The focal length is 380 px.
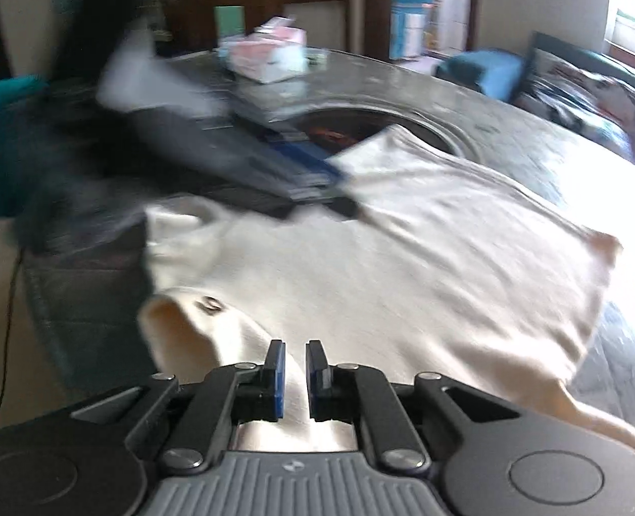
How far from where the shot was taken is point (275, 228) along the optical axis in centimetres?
28.9

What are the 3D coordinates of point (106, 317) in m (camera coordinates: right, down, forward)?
(-0.143, 0.041, 0.224)

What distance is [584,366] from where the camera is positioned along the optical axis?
195 millimetres

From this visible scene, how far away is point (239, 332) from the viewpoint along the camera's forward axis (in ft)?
0.677

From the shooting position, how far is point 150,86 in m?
0.148

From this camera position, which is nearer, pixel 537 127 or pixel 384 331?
pixel 384 331

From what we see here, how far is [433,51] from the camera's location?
362.8 centimetres

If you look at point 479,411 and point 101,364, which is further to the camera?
point 101,364

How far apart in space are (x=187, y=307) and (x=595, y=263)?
1.060ft

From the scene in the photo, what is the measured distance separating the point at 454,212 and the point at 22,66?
4.580 meters

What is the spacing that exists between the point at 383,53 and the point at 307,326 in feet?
9.039

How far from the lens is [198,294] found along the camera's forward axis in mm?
210

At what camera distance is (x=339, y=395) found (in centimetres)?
9.9

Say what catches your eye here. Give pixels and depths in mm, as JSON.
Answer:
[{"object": "tissue box", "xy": [267, 53], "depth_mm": 549}]

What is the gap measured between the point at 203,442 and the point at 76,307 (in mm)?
228

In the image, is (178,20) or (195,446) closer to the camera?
(195,446)

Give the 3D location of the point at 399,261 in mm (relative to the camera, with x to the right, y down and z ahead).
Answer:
(58, 2, 260)

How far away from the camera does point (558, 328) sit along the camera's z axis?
212 millimetres
